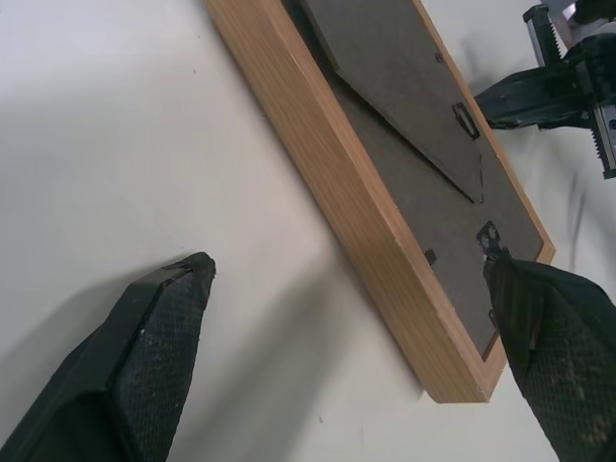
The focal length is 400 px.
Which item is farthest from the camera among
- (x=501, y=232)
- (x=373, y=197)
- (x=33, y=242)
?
(x=501, y=232)

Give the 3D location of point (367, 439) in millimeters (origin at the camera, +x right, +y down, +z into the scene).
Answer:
(18, 63, 118)

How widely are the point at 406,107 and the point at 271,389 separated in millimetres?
106

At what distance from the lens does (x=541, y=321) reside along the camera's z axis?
0.242 feet

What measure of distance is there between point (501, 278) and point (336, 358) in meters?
0.055

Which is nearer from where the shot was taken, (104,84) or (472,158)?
(104,84)

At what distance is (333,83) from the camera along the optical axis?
0.412 ft

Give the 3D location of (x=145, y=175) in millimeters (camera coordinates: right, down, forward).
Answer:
(-41, -14, 101)

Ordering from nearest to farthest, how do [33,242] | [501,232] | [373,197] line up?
[33,242], [373,197], [501,232]

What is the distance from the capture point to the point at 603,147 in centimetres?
22.7

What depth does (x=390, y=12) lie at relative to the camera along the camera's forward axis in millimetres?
175

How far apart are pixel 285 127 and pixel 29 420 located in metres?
0.095

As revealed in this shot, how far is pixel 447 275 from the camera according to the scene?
0.429 feet

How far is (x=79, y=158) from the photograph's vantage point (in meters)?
0.093

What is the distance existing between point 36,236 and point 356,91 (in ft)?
0.313

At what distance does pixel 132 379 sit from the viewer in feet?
0.200

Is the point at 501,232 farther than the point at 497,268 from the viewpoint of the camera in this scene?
Yes

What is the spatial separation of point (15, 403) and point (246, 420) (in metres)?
0.048

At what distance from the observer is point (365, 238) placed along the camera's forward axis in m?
0.119

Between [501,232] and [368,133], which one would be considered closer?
[368,133]

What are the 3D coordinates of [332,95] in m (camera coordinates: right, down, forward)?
(0.007, -0.040, 0.118)

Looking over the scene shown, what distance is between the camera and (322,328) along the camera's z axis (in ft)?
0.399

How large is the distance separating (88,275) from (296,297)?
0.056 metres
